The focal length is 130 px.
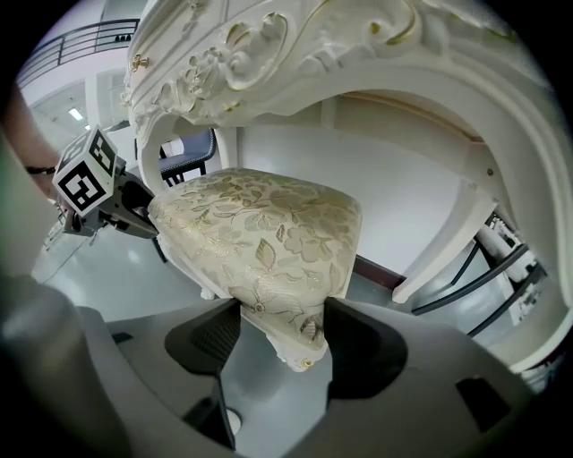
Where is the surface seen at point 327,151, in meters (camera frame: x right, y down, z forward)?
(0.122, -0.235, 0.356)

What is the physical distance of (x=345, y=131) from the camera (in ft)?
0.996

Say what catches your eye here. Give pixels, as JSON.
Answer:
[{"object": "table leg", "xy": [448, 242]}, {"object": "carved table apron", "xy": [295, 46]}]

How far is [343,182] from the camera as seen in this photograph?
0.372 meters

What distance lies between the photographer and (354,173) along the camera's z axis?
339 millimetres

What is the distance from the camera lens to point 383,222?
34.4 cm

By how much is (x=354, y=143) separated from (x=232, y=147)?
44.3 centimetres

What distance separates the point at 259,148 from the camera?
463 millimetres

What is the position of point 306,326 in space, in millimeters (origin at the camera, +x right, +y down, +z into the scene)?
(16, 72, 89)

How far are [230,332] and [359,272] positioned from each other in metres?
0.490

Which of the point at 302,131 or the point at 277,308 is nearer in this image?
the point at 277,308

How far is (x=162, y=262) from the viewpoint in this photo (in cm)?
42.4

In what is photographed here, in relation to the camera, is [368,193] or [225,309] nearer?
[225,309]

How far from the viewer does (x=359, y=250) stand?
0.425 metres

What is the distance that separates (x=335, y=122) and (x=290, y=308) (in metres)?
0.437

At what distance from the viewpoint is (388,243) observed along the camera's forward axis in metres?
0.357

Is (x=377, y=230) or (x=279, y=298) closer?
(x=279, y=298)

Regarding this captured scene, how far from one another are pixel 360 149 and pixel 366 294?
450 mm
